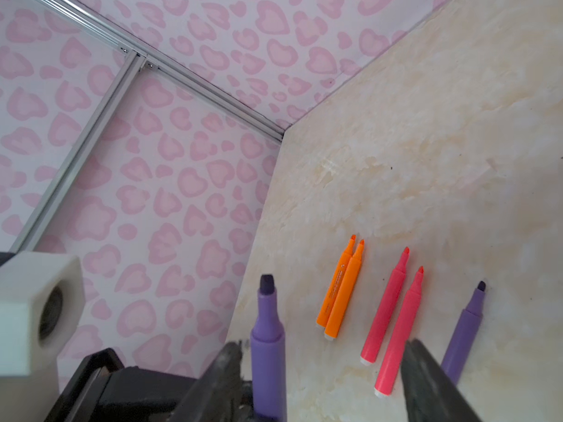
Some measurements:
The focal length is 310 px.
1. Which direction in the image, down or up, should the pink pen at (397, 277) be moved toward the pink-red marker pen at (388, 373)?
down
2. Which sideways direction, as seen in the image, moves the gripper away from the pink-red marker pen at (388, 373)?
left
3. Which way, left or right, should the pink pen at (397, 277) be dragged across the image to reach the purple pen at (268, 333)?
left
